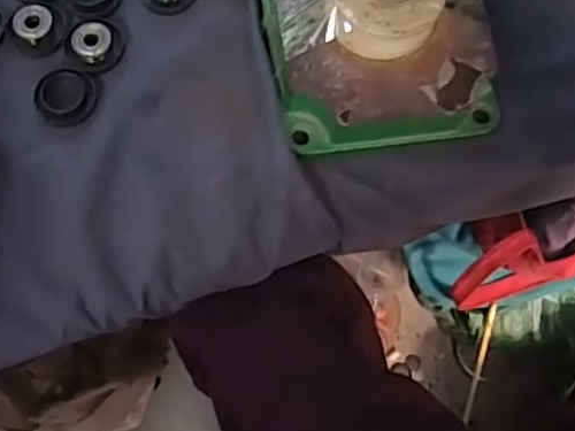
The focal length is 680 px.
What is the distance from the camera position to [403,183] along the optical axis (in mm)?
367

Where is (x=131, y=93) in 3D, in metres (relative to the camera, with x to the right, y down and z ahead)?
(-0.086, -0.068, 0.374)

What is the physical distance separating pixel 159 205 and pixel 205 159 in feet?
0.116

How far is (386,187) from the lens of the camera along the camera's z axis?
36.6 centimetres

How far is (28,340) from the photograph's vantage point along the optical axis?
33.5 centimetres

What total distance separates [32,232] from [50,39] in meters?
0.112

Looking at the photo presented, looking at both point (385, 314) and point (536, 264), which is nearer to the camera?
point (536, 264)

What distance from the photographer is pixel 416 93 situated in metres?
0.350

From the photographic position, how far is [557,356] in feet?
2.638

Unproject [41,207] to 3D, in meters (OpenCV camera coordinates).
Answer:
(-0.129, -0.004, 0.353)

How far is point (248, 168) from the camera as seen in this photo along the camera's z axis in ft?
1.194

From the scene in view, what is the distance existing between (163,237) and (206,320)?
0.271 feet

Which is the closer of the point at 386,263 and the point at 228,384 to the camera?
the point at 228,384

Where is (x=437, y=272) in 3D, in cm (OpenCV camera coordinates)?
(16.3, 6.2, 75.9)

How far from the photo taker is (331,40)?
353mm

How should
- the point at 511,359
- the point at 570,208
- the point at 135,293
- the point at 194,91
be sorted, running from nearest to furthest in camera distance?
the point at 135,293 < the point at 194,91 < the point at 570,208 < the point at 511,359

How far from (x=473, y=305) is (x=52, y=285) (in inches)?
20.47

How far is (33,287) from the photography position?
1.114 ft

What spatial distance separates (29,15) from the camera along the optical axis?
370mm

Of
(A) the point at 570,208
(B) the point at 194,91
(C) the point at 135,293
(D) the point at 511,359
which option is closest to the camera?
(C) the point at 135,293

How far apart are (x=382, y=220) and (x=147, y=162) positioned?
129 millimetres

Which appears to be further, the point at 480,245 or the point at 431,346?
the point at 431,346

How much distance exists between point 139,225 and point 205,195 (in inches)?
1.48
